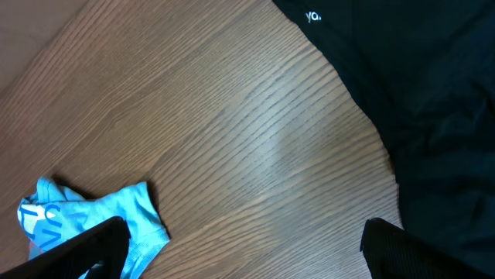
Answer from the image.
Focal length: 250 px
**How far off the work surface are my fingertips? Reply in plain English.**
The tool tip's height over the work surface is 23.4 cm.

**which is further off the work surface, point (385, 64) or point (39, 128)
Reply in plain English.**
Of point (385, 64) and point (39, 128), point (385, 64) is higher.

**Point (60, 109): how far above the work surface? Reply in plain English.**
Relative to the work surface, the height of point (60, 109) is 0.0 cm.

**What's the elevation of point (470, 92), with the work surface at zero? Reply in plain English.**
Relative to the work surface, the height of point (470, 92) is 2.0 cm.

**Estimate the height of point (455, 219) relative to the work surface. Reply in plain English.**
Measured up from the work surface, point (455, 219) is at 1.5 cm.

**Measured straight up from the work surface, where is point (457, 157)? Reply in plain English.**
Measured up from the work surface, point (457, 157) is at 2.3 cm.

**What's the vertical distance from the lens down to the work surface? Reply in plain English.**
The camera is 32.3 cm above the work surface.

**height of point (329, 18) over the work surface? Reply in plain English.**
Relative to the work surface, the height of point (329, 18) is 1.9 cm.

